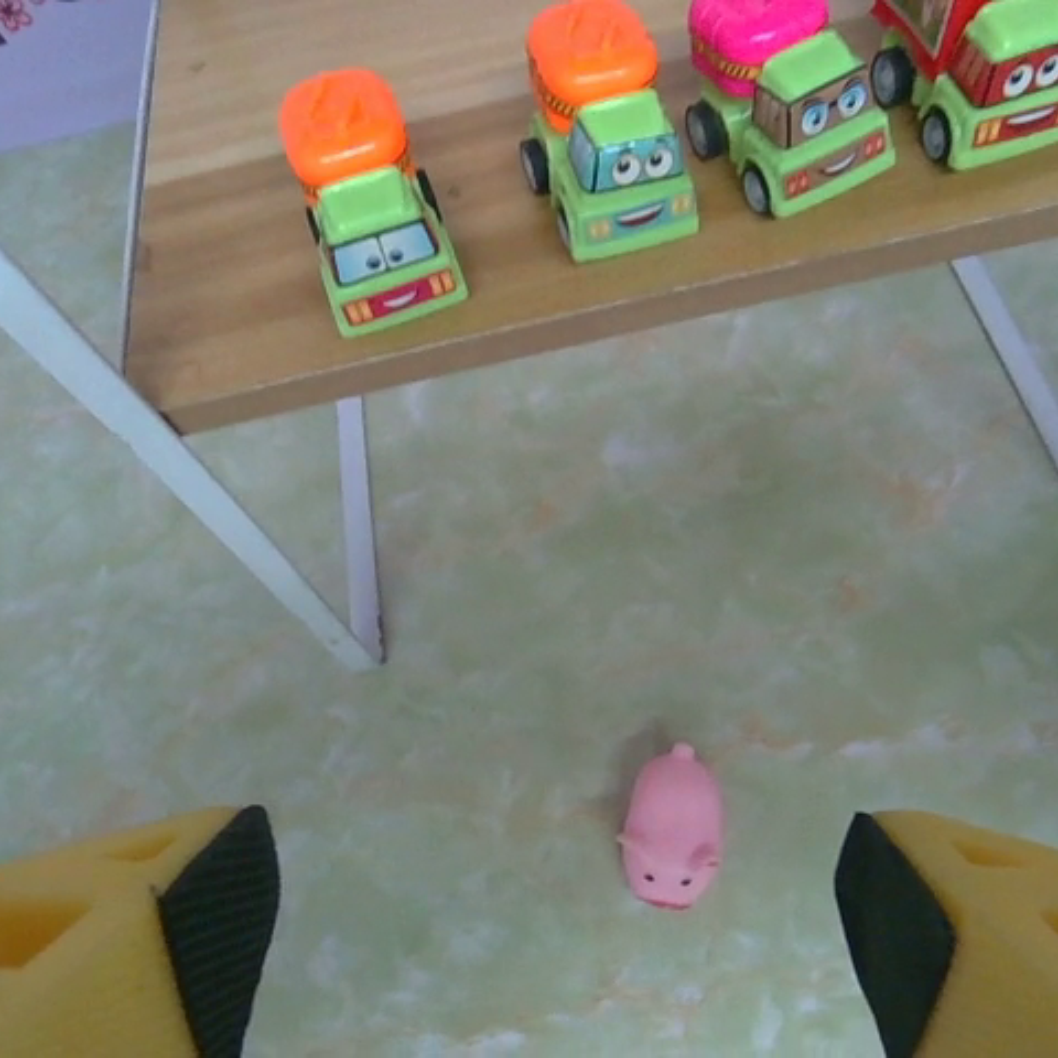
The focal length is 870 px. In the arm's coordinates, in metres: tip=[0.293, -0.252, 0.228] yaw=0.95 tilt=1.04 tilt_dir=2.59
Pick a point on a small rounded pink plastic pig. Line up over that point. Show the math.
Small rounded pink plastic pig: pixel (671, 838)
Going straight down, the gripper lands at: (629, 948)
Error right in the picture ≈ 0.015 m
Error up in the picture ≈ 0.029 m
Picture right, in the arm's axes = (cos(yaw), sin(yaw)) = (cos(0.95), sin(0.95)) = (0.582, 0.813)
Picture up, in the arm's axes = (-sin(yaw), cos(yaw)) = (-0.813, 0.582)
Move = error right * picture right + error up * picture up = 0.015 * (0.582, 0.813) + 0.029 * (-0.813, 0.582) = (-0.015, 0.029) m
Goal = tip + move = (0.293, -0.252) + (-0.015, 0.029) = (0.278, -0.223) m
Length of the move = sqrt((-0.015)^2 + 0.029^2) = 0.033 m
Lined up to begin with (within 0.02 m)? 0.033 >= 0.02, so no
